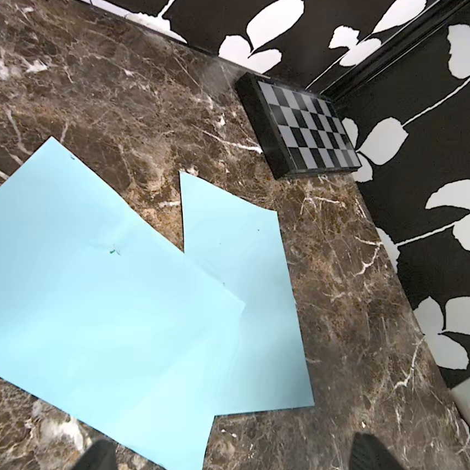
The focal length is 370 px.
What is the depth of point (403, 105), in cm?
74.2
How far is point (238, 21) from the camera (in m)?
0.515
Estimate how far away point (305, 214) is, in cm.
52.6
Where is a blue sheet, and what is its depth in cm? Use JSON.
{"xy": [57, 291], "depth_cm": 23.8}
